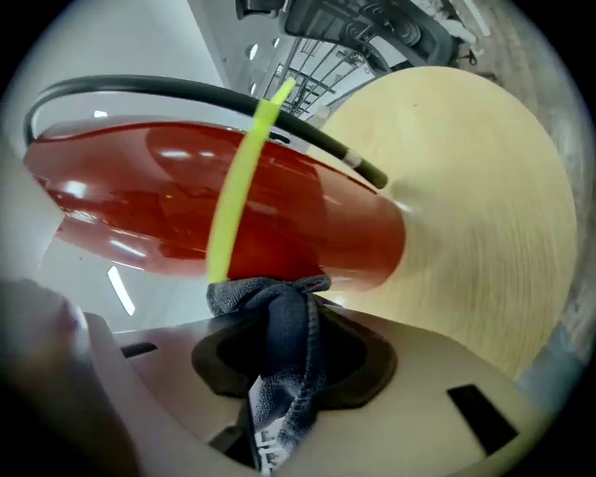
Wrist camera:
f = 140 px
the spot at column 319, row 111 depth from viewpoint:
193.0 cm
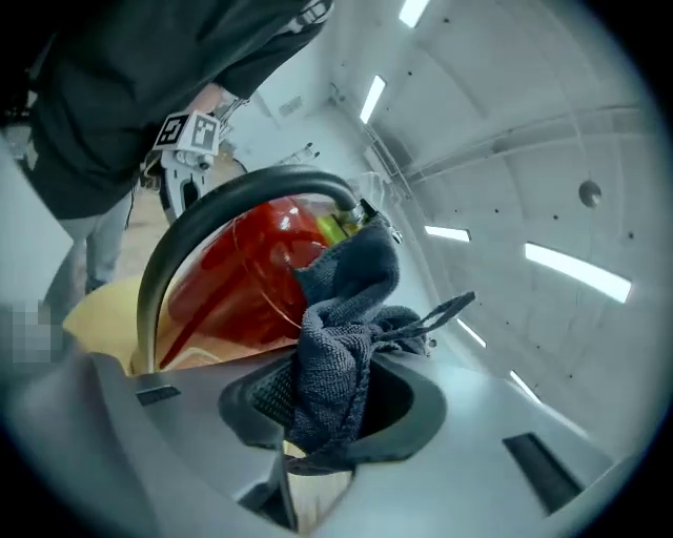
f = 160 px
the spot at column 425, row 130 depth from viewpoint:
210.2 cm
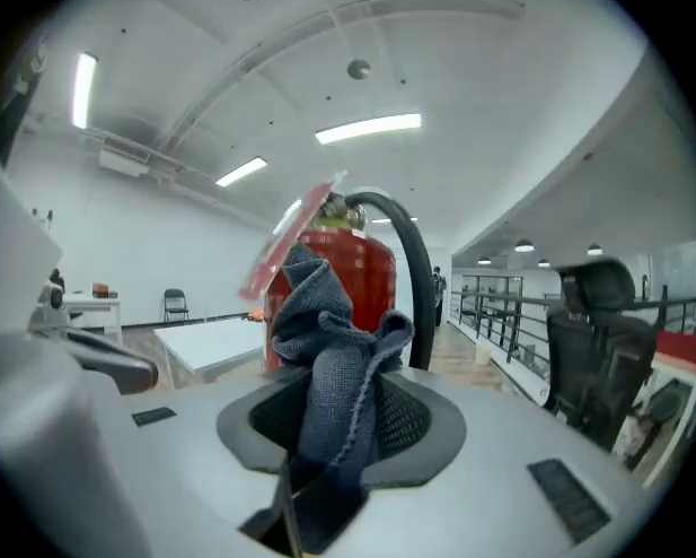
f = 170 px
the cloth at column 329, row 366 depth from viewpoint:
8.2 cm
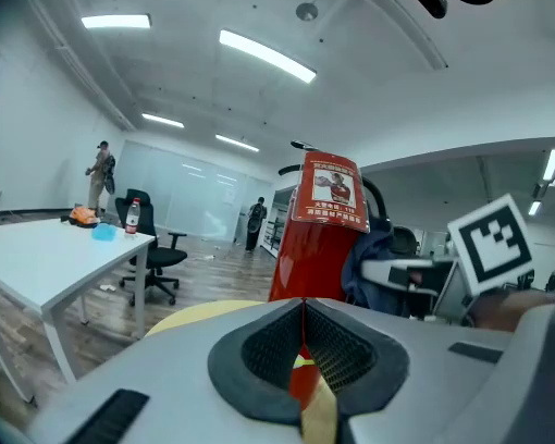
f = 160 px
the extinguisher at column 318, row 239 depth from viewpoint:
21.0 cm
